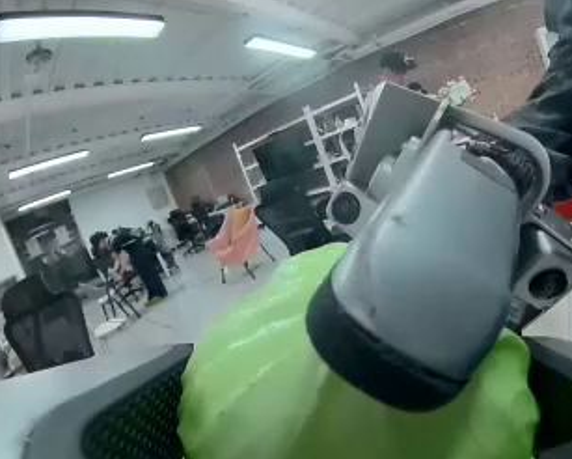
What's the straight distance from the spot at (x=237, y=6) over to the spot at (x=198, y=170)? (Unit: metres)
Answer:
It's about 4.258 metres.
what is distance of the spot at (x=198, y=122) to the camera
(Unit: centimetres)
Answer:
I'd estimate 555.2 centimetres.
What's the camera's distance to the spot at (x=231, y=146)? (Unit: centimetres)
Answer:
I'd estimate 563.1 centimetres.
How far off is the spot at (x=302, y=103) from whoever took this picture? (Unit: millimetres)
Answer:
Its depth is about 4693 millimetres.
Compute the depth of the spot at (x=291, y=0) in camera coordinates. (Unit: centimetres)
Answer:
That's 260.1 centimetres.
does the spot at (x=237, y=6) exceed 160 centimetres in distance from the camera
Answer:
yes
